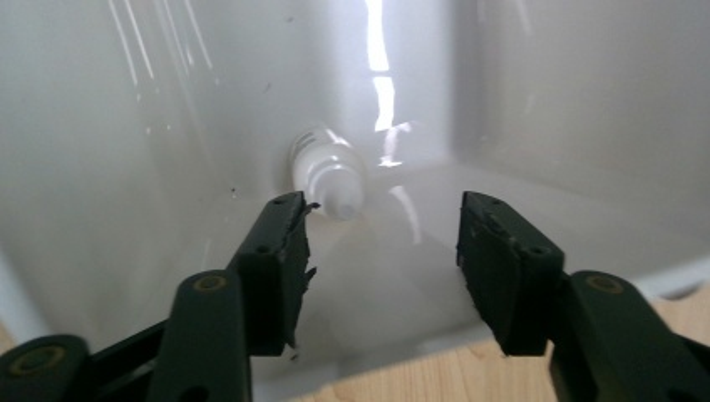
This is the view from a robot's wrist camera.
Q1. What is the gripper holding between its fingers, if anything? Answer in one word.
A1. Nothing

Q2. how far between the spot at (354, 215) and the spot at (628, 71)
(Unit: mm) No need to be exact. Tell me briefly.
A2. Looks like 119 millimetres.

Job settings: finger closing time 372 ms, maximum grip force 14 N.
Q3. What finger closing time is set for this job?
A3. 372 ms

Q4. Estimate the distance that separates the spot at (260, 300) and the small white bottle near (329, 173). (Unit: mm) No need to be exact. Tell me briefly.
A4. Just about 98 millimetres.

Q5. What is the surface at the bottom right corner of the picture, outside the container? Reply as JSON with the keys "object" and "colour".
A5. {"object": "wood-grain surface", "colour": "light brown"}

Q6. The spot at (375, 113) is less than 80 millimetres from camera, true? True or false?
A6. False.

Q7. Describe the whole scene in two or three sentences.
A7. A black two-fingered gripper is open over a glossy white container. A small white bottle-like item lies inside the container. A light wood-grain surface shows along the bottom of the picture.

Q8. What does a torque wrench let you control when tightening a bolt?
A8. How much turning force is applied

